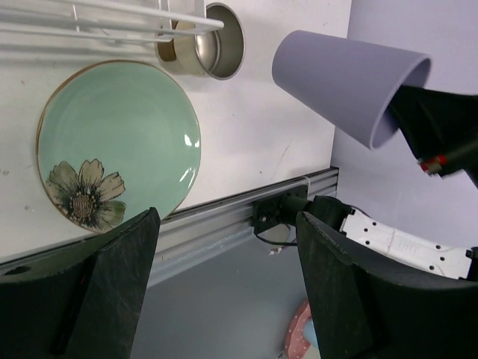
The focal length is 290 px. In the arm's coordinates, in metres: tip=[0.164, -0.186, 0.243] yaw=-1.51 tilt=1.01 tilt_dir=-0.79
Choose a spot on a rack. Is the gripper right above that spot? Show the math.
Rack: at (143, 22)
Going straight down, the gripper lands at: (61, 156)
Gap right in the image ≈ 0.110 m
Gap up in the image ≈ 0.140 m
Image right, in the arm's axes = (cos(yaw), sin(yaw)) = (cos(-1.51), sin(-1.51)) = (0.061, -0.998)
Image up, in the arm's axes = (-sin(yaw), cos(yaw)) = (0.998, 0.061)
Move = gap right × image right + gap up × image up = 0.110 × (0.061, -0.998) + 0.140 × (0.998, 0.061) = (0.146, -0.101) m
Goal = tip + move = (0.164, -0.186) + (0.146, -0.101) = (0.310, -0.287) m
Length of the move = √(0.146² + (-0.101)²) = 0.178 m
Lined up (within 0.02 m)? 0.178 ≥ 0.02, so no
